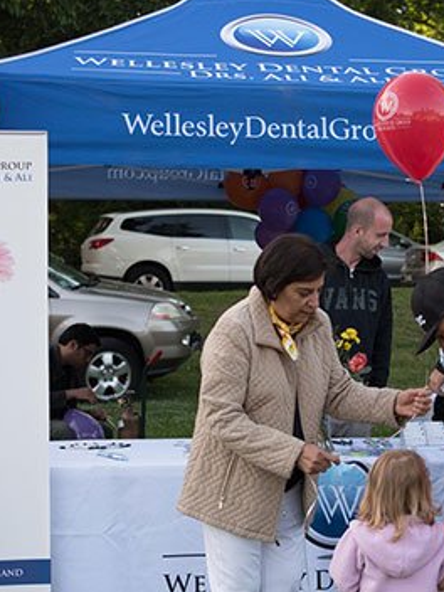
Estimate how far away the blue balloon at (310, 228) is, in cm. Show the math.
Edges: (297, 217), (332, 234)
Physical size ≈ 24.5 cm
Size in pixels = √((332 − 297)² + (234 − 217)²) = 39 px
Focal length ≈ 1270 px
Distance = focal length × physical size ÷ size in pixels = 1270 × 24.5 ÷ 39 = 797.8 cm
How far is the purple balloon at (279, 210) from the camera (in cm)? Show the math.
Edges: (279, 187), (279, 233)
Physical size ≈ 28.9 cm
Size in pixels = 233 − 187 = 46 px
Distance = focal length × physical size ÷ size in pixels = 1270 × 28.9 ÷ 46 = 797.9 cm
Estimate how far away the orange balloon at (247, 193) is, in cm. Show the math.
Edges: (222, 186), (267, 186)
Physical size ≈ 29.5 cm
Size in pixels = 267 − 222 = 45 px
Distance = focal length × physical size ÷ size in pixels = 1270 × 29.5 ÷ 45 = 832.6 cm
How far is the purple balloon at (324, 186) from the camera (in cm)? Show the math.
Edges: (301, 187), (342, 187)
Physical size ≈ 25.6 cm
Size in pixels = 342 − 301 = 41 px
Distance = focal length × physical size ÷ size in pixels = 1270 × 25.6 ÷ 41 = 793.0 cm
